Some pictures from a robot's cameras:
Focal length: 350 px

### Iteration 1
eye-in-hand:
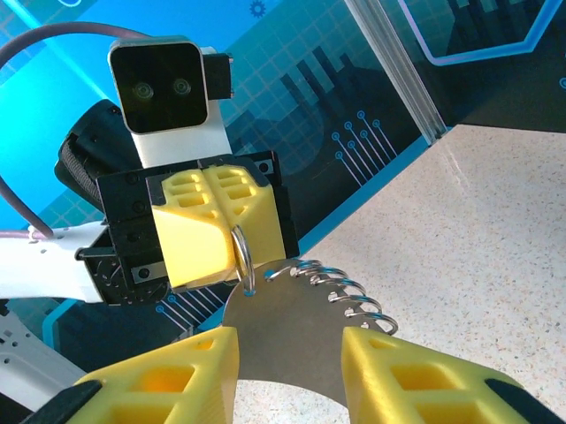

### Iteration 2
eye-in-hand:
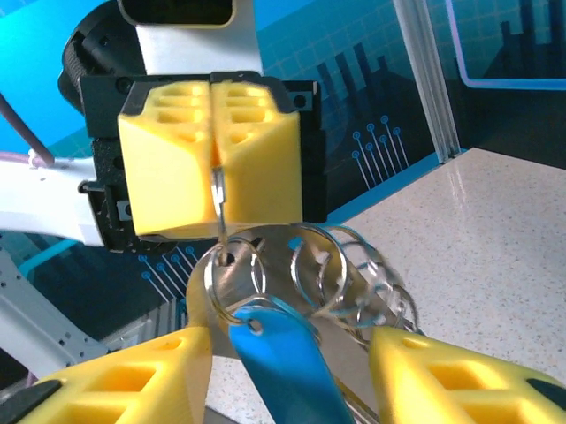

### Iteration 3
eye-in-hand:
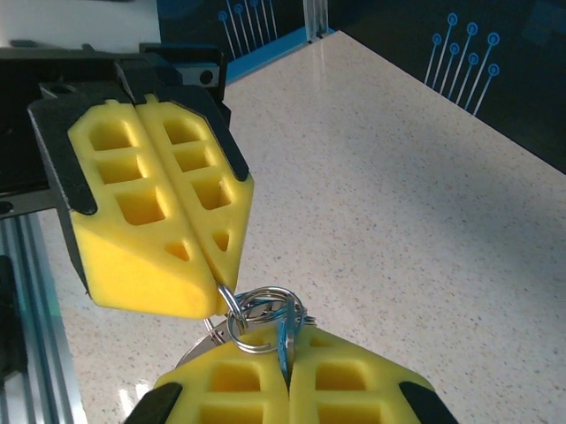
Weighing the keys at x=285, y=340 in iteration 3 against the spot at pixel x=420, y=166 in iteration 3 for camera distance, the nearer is the keys at x=285, y=340 in iteration 3.
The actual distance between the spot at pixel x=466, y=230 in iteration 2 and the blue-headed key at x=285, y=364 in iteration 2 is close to 0.561 metres.
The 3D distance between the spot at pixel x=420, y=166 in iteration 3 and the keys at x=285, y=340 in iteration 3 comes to 0.513 metres.
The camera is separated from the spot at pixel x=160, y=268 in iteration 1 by 0.195 metres.
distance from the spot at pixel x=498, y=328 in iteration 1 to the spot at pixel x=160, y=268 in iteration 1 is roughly 0.364 metres
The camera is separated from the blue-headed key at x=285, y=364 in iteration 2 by 0.084 metres.
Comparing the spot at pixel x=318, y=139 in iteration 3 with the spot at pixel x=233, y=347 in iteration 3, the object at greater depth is the spot at pixel x=318, y=139 in iteration 3.
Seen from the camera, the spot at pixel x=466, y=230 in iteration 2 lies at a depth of 0.560 metres.
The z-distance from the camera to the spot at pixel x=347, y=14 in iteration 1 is 0.694 metres.
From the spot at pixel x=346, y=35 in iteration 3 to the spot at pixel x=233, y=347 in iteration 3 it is 0.804 metres.
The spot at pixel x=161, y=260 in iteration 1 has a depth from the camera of 0.194 metres.
